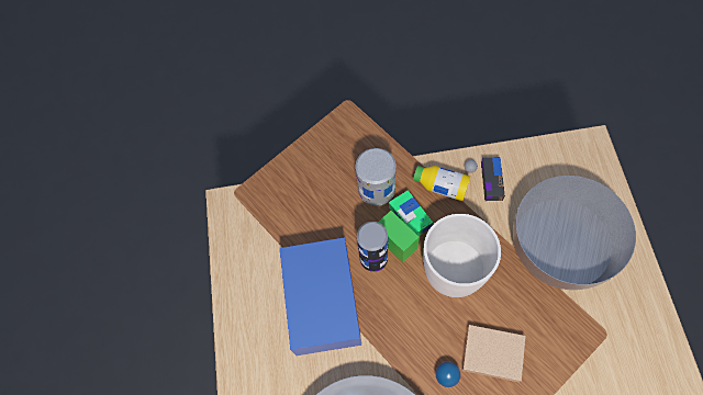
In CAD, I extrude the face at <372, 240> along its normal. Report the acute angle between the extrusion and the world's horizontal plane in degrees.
90
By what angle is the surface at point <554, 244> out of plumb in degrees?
90
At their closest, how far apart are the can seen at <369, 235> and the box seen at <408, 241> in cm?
0.7
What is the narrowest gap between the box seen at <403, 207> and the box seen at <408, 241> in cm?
0.7
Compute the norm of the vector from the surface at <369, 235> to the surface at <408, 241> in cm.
9.3
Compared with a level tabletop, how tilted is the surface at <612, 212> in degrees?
80
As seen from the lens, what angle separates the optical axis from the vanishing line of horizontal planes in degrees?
66
